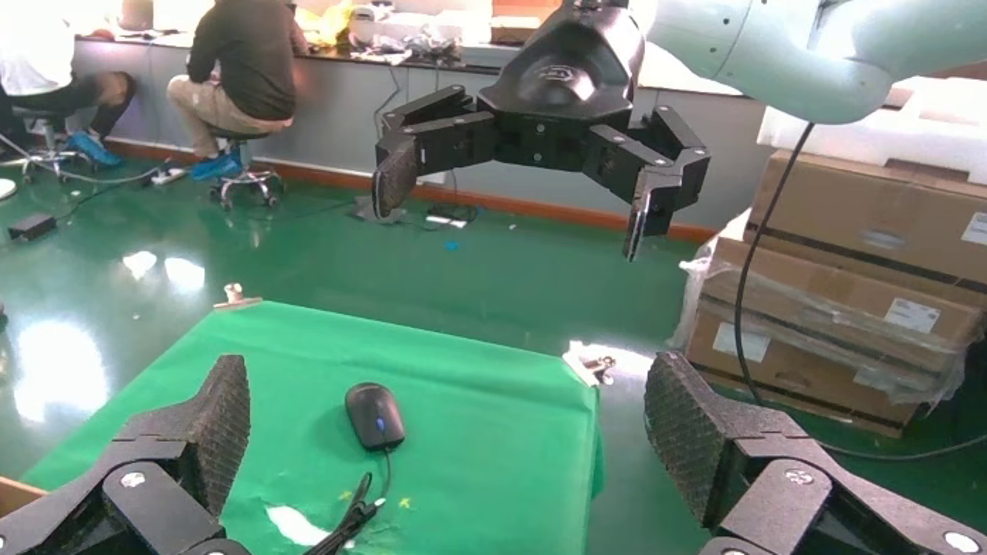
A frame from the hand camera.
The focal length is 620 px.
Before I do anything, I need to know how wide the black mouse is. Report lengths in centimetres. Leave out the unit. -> 5.8
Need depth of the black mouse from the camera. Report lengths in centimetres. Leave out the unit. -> 72.4
